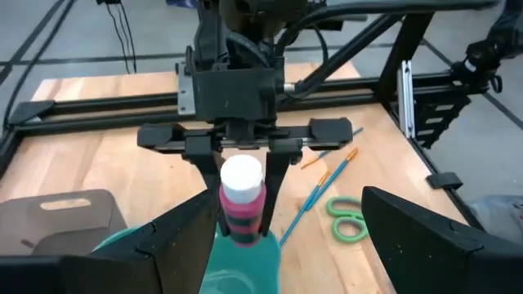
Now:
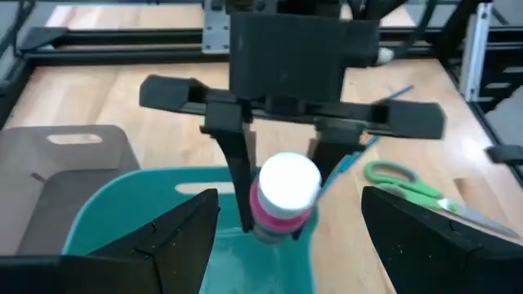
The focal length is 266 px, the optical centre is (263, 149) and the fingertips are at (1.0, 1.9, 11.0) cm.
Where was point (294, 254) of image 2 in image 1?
[267, 286]
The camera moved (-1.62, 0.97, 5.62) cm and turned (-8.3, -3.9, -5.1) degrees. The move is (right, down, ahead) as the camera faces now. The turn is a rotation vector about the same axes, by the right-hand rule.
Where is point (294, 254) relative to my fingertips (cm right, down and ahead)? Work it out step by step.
Match in image 1: (267, 286)
Lens distortion: small
Corrected for the turn = (267, 286) rotated by (8.3, 3.9, 5.1) degrees = (275, 241)
Parallax in x = 275 − 294 = -19 px
Pixels from centre = 275 − 263 = 12 px
Depth = (focal length × move right − pixels from centre × move ahead) ÷ parallax = (266 × (-1.62) − 12 × 5.62) ÷ (-19) = (-430.92 − 67.44) ÷ (-19) = -498.36 ÷ (-19) = 26.2 cm
Right of the camera = (x − centre x) × depth ÷ focal length = (294 − 263) × 26.2 ÷ 266 = 3.1 cm
Down from the camera = (y − centre y) × depth ÷ focal length = (254 − 149) × 26.2 ÷ 266 = 10.3 cm
From the fingertips = (right, down, depth) − fingertips = (3.1, 10.3, 26.2) − (1.0, 1.9, 11.0) = (2.1, 8.4, 15.2) cm
Between the fingers? no
